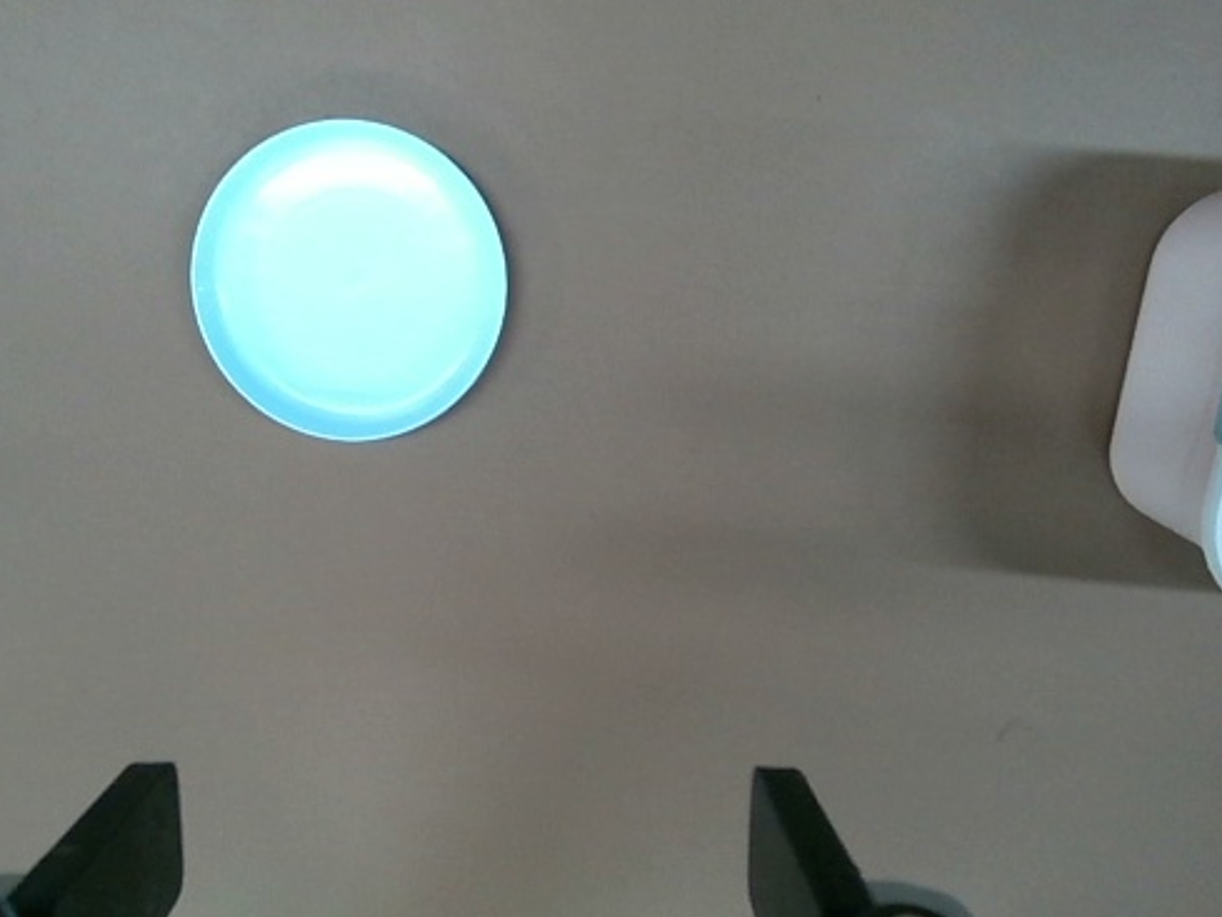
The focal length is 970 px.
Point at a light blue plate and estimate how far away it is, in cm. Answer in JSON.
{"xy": [348, 268], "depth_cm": 57.6}
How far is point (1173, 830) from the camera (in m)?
0.65
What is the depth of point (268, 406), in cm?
58.5
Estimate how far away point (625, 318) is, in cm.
58.3
